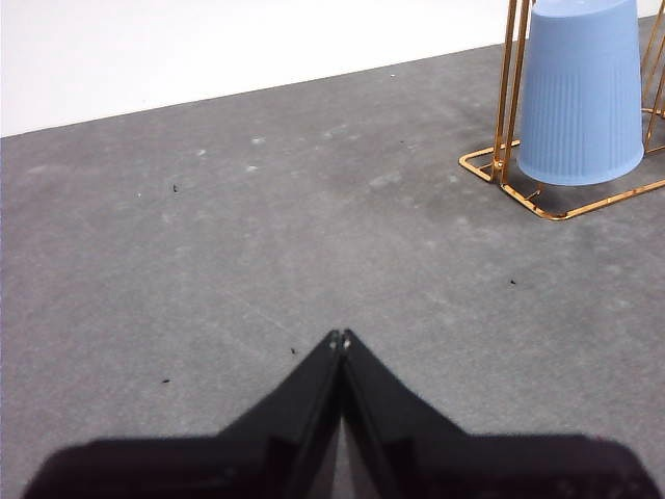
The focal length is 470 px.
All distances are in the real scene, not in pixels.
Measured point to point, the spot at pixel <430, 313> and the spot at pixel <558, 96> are 15.5 centimetres apart.
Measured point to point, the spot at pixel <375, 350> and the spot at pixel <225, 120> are 43.4 centimetres apart.
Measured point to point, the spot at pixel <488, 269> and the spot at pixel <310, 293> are 11.9 centimetres apart.
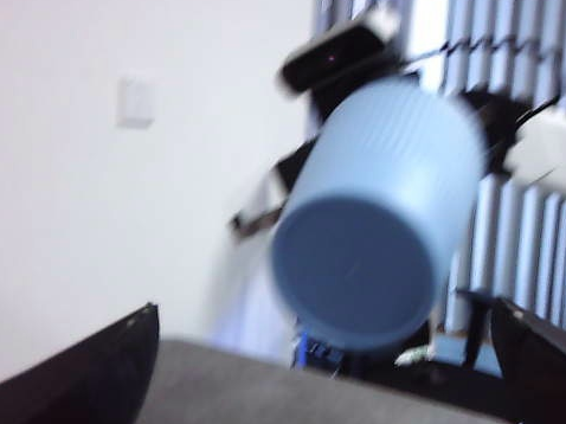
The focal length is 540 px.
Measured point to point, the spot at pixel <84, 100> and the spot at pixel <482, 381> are 154.6 centimetres apart.
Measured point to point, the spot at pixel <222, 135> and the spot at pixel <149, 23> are 34.7 centimetres apart.
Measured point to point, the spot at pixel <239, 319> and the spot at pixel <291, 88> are 133.3 centimetres apart.
